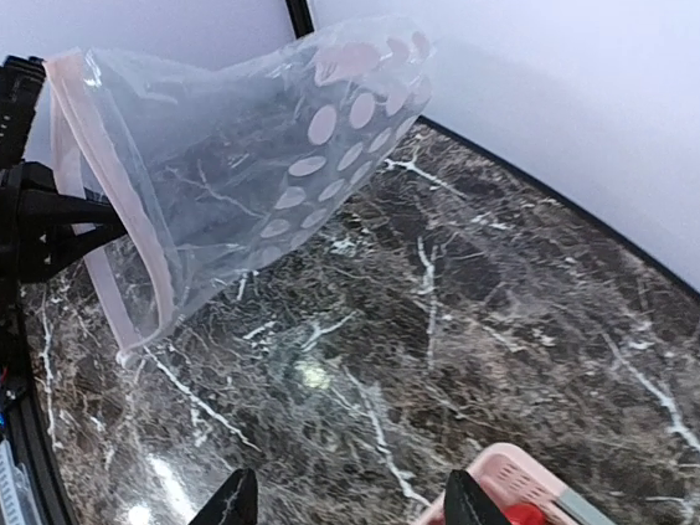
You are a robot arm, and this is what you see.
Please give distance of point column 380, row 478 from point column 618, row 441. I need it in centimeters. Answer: 23.0
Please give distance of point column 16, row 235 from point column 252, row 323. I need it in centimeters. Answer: 31.4
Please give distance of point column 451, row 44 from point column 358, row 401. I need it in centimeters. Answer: 47.4
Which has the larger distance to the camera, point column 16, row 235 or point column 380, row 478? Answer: point column 380, row 478
